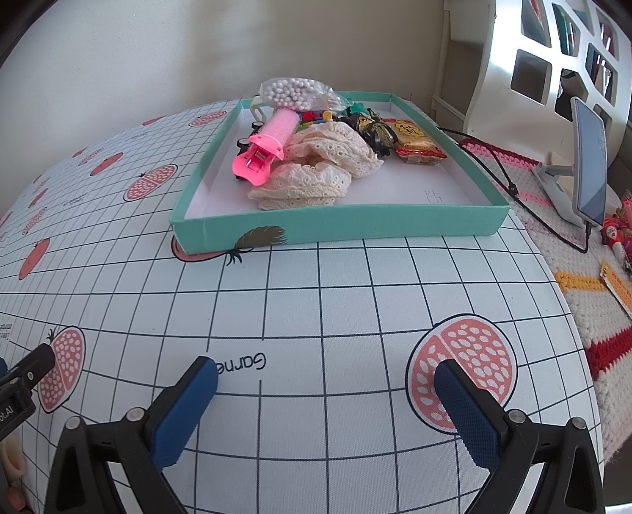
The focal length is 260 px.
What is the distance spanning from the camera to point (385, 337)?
0.121 metres

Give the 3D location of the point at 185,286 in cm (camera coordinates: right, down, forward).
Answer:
(-7.9, 1.6, 14.4)

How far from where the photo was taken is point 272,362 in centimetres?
11.4

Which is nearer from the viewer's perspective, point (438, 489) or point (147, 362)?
point (438, 489)

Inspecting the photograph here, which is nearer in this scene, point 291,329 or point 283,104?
point 291,329

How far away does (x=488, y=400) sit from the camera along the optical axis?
0.210ft

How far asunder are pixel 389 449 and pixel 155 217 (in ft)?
0.761

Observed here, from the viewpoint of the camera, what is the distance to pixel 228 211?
0.187 metres

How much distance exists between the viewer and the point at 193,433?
89mm

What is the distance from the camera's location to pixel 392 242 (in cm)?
16.4

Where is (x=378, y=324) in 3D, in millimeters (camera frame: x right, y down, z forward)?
(31, 34, 126)

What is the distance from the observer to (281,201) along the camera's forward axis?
17.5 centimetres

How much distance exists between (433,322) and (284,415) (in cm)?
8.8

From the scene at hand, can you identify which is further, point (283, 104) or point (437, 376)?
point (283, 104)

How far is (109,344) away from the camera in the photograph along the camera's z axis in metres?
0.116

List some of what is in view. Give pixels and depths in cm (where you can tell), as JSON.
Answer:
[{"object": "pink hair roller clip", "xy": [269, 146], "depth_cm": 16.4}, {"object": "black cable", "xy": [511, 188]}, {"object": "shallow teal box", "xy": [340, 229], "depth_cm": 15.3}, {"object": "dark ornament", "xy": [372, 129], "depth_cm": 21.4}, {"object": "white cutout shelf", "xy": [552, 52]}, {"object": "stand", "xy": [558, 194]}]

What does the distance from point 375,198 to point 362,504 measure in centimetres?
19.0

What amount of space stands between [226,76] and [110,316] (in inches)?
22.68
